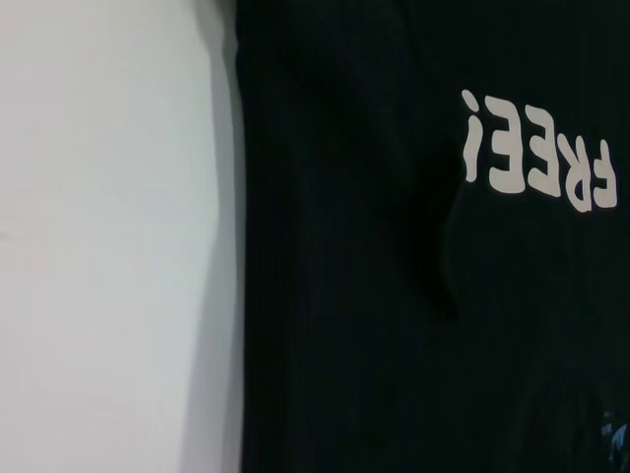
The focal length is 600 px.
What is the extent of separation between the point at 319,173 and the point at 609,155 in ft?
0.920

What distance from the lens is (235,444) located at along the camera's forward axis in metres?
0.198

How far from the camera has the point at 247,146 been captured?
0.746ft

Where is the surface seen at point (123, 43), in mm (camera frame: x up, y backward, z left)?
(66, -205, 63)

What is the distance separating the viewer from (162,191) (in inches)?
7.94

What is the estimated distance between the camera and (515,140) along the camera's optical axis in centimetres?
35.4

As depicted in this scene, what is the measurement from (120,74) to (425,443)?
18.5 cm

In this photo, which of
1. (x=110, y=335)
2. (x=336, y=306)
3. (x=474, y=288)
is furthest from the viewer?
(x=474, y=288)

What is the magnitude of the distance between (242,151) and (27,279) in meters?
0.090

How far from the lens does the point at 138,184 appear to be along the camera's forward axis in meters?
0.197

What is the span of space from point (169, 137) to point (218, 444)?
10.4 centimetres

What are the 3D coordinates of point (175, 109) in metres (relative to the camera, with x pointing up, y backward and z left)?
(0.046, -0.212, 0.047)

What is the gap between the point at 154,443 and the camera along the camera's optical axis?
181mm

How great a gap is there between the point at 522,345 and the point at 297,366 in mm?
149

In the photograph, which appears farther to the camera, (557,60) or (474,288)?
(557,60)

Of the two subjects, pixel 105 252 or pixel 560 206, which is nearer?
pixel 105 252

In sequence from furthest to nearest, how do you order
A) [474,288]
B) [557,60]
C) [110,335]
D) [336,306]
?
1. [557,60]
2. [474,288]
3. [336,306]
4. [110,335]

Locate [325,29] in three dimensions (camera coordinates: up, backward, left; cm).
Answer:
(8.6, -24.6, -0.7)

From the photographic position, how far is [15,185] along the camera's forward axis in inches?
6.82

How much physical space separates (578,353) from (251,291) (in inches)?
8.65

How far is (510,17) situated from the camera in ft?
1.240

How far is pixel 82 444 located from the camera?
0.169 m

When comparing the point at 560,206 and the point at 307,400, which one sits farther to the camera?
the point at 560,206
